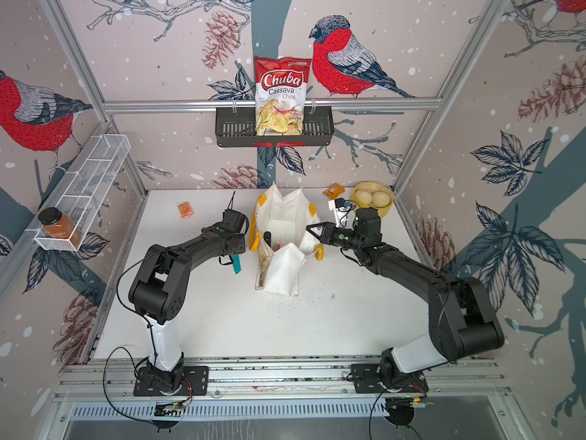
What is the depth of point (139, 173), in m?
1.200
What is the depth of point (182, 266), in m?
0.514
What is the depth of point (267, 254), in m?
0.792
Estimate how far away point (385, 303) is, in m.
0.844
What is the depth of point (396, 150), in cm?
115.7
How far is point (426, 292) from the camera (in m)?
0.507
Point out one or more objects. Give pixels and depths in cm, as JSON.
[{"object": "orange snack packet", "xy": [185, 210], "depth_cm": 113.7}, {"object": "orange wrapped candy", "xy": [335, 190], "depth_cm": 121.4}, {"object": "clear acrylic shelf", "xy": [102, 156], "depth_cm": 91.0}, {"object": "yellow bowl with buns", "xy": [374, 195], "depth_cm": 112.5}]
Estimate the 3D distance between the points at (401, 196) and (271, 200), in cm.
68.8
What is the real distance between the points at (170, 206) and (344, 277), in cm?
77.8
